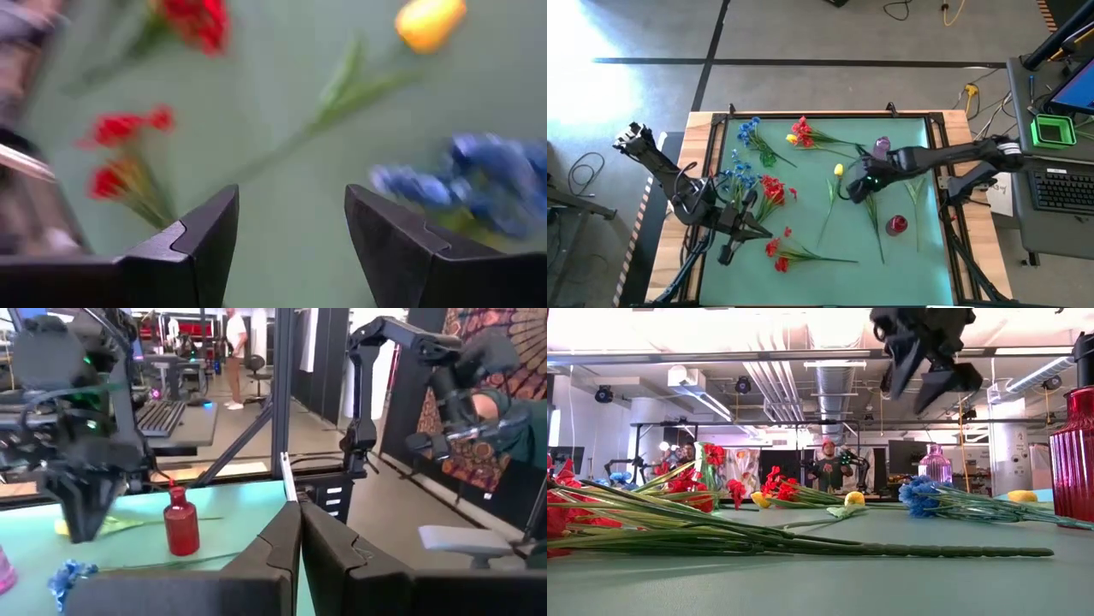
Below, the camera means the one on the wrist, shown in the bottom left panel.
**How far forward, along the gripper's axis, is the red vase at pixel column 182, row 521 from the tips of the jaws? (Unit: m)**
0.336

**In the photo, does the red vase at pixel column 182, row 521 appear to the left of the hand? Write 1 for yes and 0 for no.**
1

